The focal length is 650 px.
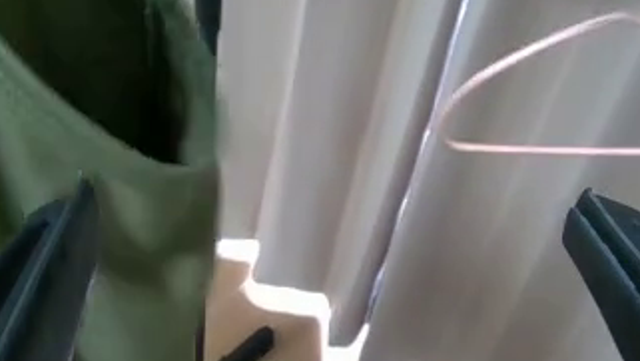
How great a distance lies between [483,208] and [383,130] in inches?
6.24

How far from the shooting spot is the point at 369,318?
1088mm

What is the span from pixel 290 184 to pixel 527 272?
0.37m

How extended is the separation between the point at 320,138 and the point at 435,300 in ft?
0.96

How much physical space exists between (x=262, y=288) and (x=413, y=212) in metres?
0.44

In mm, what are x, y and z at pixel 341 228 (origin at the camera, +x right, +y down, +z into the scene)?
(35, 76, 1008)

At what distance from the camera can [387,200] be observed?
0.92 m

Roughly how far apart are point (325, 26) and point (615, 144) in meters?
0.35

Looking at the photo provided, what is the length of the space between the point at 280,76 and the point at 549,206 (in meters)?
0.40

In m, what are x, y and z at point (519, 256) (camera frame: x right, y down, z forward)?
(0.252, 0.097, 0.829)

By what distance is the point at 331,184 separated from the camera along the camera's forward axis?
963 millimetres

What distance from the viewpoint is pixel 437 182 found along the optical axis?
0.85m

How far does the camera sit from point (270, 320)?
1230 millimetres

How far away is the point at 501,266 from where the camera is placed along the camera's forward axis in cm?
85.4

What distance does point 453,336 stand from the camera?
0.97 metres

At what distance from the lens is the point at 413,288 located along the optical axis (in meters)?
0.98

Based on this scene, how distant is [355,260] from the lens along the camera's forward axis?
3.386 feet

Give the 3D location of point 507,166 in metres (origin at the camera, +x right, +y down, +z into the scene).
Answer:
(0.222, -0.014, 0.786)
